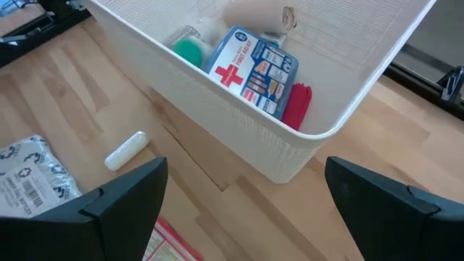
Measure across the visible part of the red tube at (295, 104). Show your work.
Physical size ≈ 3.5 cm
Endpoints: (287, 102), (307, 109)
Apparent size = sqrt((307 - 287)^2 + (109 - 102)^2) = 21 px
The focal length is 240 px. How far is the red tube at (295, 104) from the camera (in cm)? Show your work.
Depth = focal length * physical size / apparent size = 240 * 3.5 / 21 = 40.0 cm
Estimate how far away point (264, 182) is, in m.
0.36
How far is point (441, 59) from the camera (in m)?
1.54
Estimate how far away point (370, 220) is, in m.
0.08
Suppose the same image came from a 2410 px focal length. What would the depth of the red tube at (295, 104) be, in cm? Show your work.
Depth = focal length * physical size / apparent size = 2410 * 3.5 / 21 = 401.7 cm
